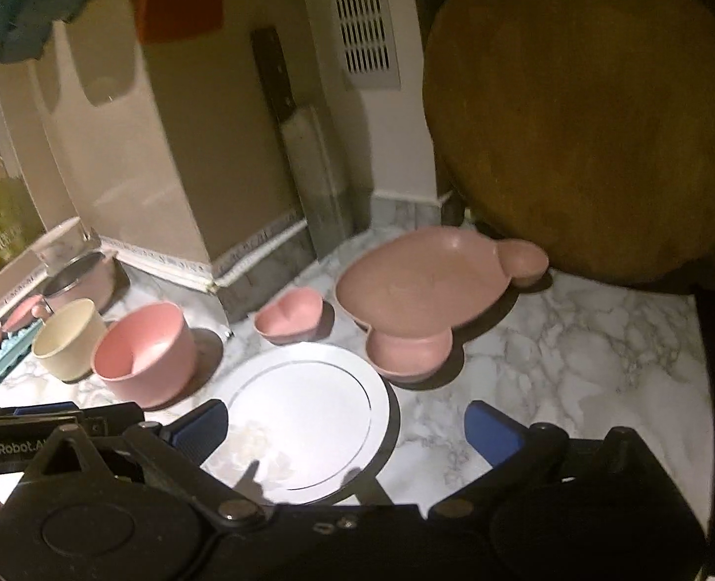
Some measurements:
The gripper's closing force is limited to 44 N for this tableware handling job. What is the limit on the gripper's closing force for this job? The gripper's closing force is limited to 44 N.
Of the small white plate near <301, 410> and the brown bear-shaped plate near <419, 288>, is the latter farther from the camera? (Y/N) Y
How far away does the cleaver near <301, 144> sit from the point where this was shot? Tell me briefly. The camera depth at the cleaver near <301, 144> is 16.0 inches.
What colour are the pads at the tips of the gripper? Blue
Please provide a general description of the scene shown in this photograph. The photograph shows a marble-patterned countertop holding several dishes, cups and bowls, with a large-bladed knife leaning against the wall. A large round brown board stands upright at the right. The dark jaws of a gripper are visible along the lower edge.
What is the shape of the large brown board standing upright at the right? Round
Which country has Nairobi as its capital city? Nairobi is the capital city of Kenya.
